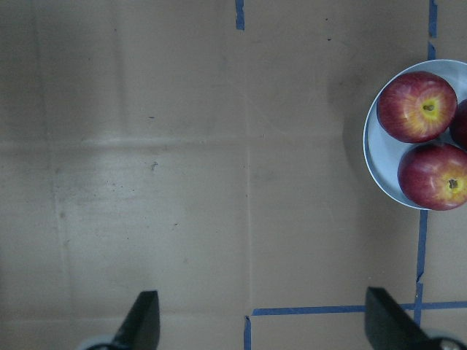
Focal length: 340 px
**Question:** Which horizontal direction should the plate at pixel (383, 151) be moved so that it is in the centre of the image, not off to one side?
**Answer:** Left.

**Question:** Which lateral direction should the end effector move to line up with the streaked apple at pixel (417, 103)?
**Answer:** Right.

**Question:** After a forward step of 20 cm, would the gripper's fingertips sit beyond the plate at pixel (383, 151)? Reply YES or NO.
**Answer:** NO.

